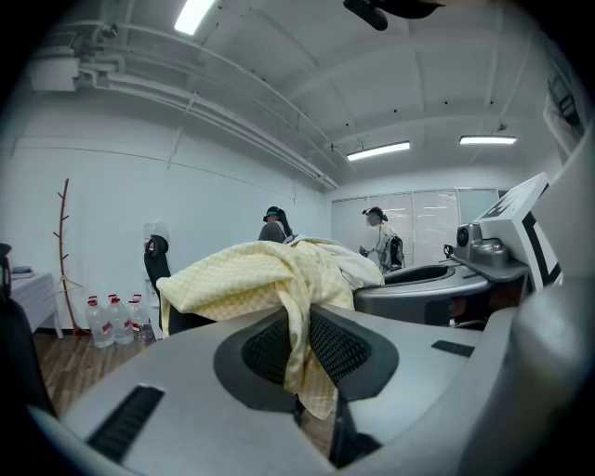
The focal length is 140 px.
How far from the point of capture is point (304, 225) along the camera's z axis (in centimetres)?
331.8

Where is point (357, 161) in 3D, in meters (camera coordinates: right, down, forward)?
(1.582, -2.055, 3.350)

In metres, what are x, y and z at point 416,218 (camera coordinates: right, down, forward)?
(2.632, -0.417, 2.601)

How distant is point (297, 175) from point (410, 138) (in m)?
2.78

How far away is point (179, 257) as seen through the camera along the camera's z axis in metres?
1.45

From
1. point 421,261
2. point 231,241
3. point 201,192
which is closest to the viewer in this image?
point 201,192

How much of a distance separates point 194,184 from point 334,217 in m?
3.30

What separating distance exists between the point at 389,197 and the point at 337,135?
6.077 feet

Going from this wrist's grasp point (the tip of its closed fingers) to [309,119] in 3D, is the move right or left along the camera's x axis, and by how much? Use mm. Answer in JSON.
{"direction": "right", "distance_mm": 145}

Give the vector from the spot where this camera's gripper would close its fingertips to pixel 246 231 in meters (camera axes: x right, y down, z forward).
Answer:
(-0.852, -0.159, 2.100)

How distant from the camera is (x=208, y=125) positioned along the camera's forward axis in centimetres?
156.6

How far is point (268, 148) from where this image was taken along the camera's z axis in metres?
2.06

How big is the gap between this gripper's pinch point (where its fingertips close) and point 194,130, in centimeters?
253.2

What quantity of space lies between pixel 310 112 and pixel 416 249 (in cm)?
365.0

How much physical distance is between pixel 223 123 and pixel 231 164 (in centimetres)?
64.9

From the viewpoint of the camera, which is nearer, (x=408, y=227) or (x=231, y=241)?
(x=231, y=241)

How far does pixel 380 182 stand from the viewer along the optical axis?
3.04 m

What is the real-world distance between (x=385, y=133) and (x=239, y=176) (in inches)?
122.45

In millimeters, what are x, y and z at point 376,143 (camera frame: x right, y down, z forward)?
(1828, -2222, 2708)

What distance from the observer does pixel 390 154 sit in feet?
9.28

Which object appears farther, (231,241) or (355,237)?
(355,237)

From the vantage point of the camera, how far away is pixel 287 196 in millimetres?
2917

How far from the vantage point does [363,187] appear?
130.23 inches

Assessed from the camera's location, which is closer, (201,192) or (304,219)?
(201,192)

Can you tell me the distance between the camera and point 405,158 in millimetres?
2614

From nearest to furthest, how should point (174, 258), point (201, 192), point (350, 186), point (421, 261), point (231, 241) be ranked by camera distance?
point (174, 258)
point (201, 192)
point (231, 241)
point (421, 261)
point (350, 186)

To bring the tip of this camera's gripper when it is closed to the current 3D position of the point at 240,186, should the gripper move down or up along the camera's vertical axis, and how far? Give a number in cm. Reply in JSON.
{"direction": "up", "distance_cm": 87.6}
